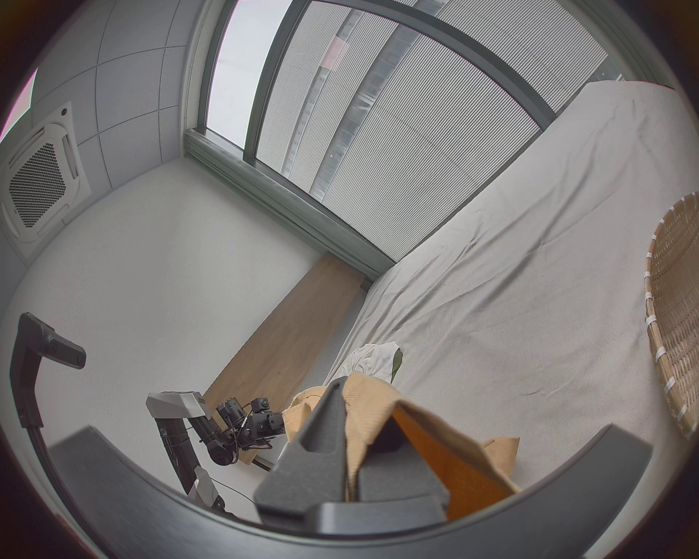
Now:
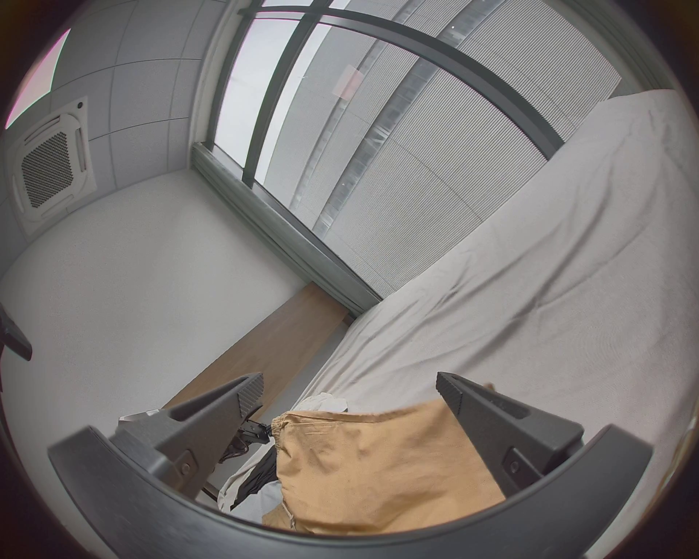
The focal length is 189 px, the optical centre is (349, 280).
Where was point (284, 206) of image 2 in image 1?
[289, 182]
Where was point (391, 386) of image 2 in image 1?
[438, 319]
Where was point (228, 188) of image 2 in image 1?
[231, 171]
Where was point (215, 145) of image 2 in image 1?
[208, 129]
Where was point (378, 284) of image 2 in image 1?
[388, 248]
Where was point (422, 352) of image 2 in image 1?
[458, 290]
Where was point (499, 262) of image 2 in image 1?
[509, 217]
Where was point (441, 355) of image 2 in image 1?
[477, 287]
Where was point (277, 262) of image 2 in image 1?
[291, 237]
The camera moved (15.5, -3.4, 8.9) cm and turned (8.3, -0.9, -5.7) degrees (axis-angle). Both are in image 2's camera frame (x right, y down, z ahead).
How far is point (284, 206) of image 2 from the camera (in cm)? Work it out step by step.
Same point in image 1: (289, 182)
Lens distortion: too large to triangulate
Estimated depth ≈ 149.9 cm
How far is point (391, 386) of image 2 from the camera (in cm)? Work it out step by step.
Same point in image 1: (438, 319)
Lens distortion: too large to triangulate
Estimated depth ≈ 40.6 cm
